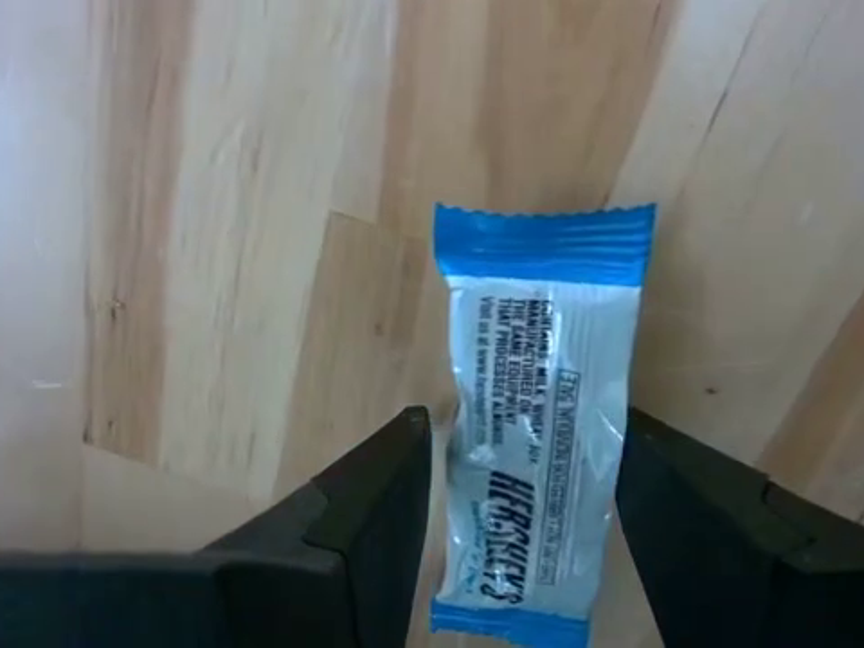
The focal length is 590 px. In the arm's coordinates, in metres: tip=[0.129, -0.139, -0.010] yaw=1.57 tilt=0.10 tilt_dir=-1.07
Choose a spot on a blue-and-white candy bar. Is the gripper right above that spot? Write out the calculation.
Blue-and-white candy bar: pixel (540, 432)
Going straight down, the gripper lands at: (523, 431)
Gap right in the image ≈ 0.003 m
Gap up in the image ≈ 0.008 m
Image right, in the arm's axes = (cos(yaw), sin(yaw)) = (cos(1.57), sin(1.57)) = (0.001, 1.000)
Image up, in the arm's axes = (-sin(yaw), cos(yaw)) = (-1.000, 0.001)
Move = gap right * image right + gap up * image up = 0.003 * (0.001, 1.000) + 0.008 * (-1.000, 0.001) = (-0.008, 0.003) m
New position = tip + move = (0.129, -0.139) + (-0.008, 0.003) = (0.121, -0.136) m
Length of the move = sqrt((-0.008)^2 + 0.003^2) = 0.009 m
Lined up (within 0.02 m)? 0.009 < 0.02, so yes
